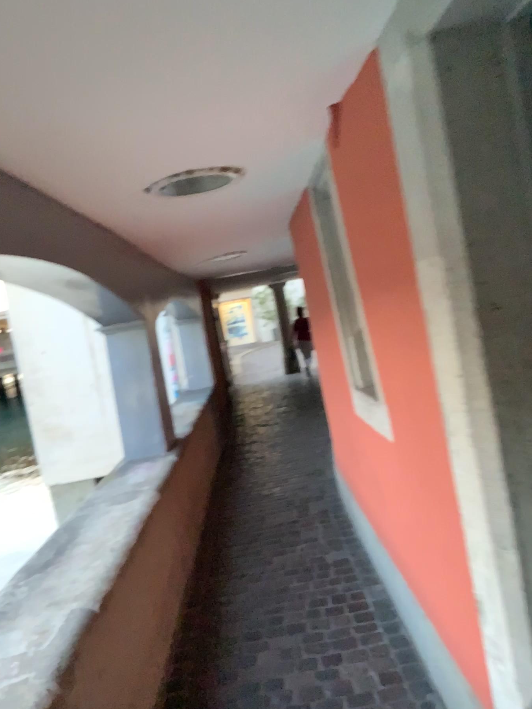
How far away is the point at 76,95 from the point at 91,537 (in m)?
1.77

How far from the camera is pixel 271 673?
8.18 ft

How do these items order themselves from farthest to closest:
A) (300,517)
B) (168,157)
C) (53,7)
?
(300,517) > (168,157) > (53,7)

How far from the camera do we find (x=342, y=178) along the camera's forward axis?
77.8 inches

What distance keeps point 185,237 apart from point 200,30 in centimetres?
284

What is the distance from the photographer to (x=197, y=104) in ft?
5.43

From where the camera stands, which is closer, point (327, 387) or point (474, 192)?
point (474, 192)

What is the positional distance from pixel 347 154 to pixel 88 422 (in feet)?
8.91

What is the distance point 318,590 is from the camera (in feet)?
10.1

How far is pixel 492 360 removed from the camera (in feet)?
4.48

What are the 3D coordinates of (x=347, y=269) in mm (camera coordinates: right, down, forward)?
(365, -379, 2822)

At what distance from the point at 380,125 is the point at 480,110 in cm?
29

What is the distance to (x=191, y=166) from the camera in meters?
2.26

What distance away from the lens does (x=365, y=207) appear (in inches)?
68.9

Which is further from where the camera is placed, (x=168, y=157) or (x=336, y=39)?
(x=168, y=157)

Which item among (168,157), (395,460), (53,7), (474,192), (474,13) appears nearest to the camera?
(53,7)

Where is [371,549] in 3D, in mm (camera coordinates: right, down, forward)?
(491, 907, 2976)

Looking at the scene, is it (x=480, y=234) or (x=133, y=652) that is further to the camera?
(x=133, y=652)

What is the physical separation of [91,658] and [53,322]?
2.10 meters

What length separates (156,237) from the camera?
153 inches

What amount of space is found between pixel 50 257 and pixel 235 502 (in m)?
2.79

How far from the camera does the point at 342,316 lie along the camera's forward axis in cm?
319

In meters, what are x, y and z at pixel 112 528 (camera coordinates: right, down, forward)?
(-0.64, 0.72, 2.66)
